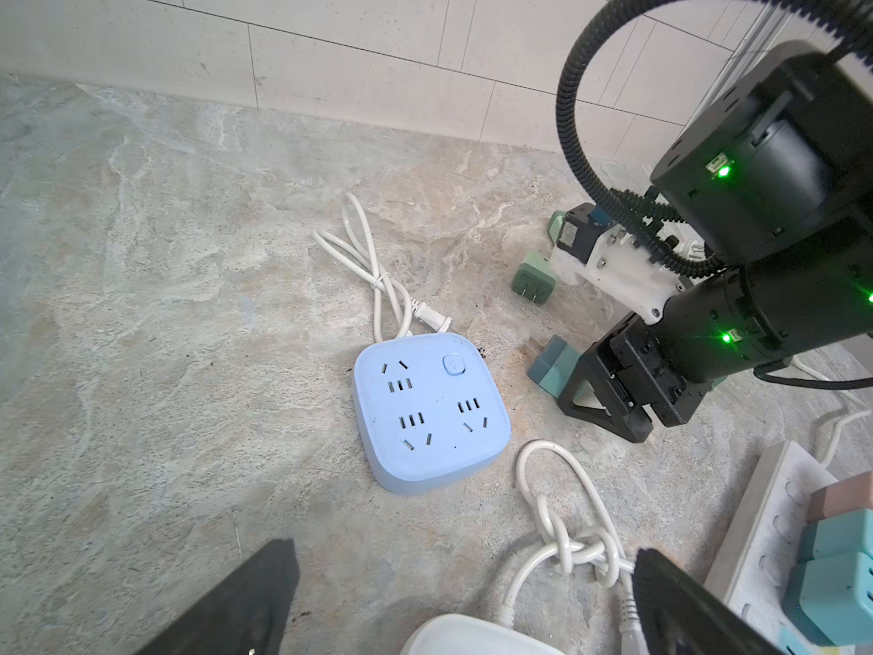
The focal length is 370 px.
Q: If this photo were mirrored left to right, would the white power strip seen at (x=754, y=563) end up on the right half?
A: no
Q: If a scanner swept across the photo starting from its right edge, which would it reach first, the blue cube socket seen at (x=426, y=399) or the white power strip?
A: the white power strip
